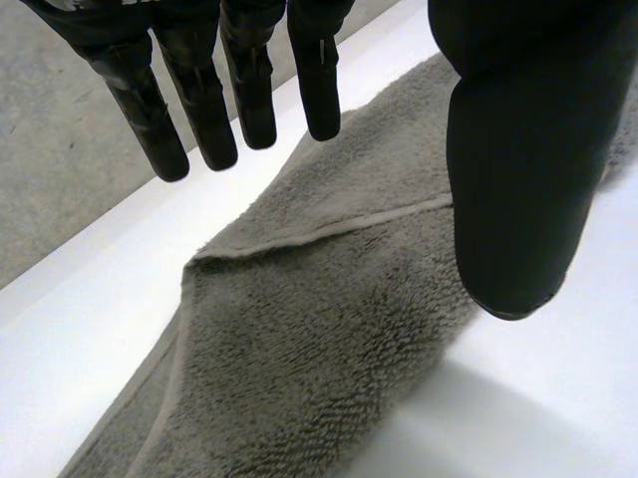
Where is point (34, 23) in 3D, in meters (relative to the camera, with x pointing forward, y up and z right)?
(0.494, 0.279, -0.363)

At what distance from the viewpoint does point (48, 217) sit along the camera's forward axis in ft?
1.78

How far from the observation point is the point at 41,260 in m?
0.55

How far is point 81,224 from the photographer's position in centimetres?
56.8

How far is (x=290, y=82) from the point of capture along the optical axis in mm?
705

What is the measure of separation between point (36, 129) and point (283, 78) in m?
0.40

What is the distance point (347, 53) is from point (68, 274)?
58.6 centimetres

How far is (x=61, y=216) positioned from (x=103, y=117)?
0.508 ft

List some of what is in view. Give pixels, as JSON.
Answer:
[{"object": "towel", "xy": [319, 339]}]

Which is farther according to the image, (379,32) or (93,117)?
(379,32)

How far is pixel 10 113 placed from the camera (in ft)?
1.63

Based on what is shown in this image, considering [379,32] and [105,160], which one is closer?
[105,160]

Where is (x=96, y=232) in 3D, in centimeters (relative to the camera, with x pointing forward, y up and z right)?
(52.5, 1.3, -30.2)

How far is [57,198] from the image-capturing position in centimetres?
54.5

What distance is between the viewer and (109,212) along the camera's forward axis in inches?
22.75

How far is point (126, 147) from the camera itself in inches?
22.99

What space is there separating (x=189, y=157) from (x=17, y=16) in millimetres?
259

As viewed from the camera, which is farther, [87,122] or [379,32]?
[379,32]
